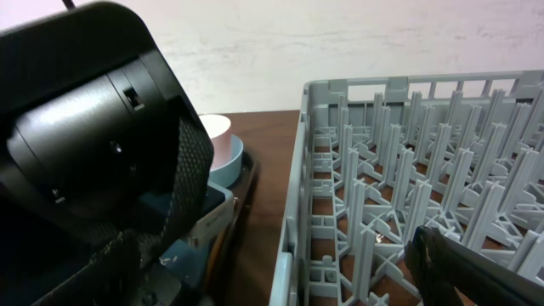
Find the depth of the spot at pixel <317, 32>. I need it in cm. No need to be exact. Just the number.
53
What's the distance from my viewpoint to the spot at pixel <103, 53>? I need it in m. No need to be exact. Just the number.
0.09
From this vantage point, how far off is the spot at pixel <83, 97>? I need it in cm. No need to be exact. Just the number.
9
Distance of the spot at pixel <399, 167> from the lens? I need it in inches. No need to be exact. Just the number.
11
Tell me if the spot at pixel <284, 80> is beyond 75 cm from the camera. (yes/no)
No.
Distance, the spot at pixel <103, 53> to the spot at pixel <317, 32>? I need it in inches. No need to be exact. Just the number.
20
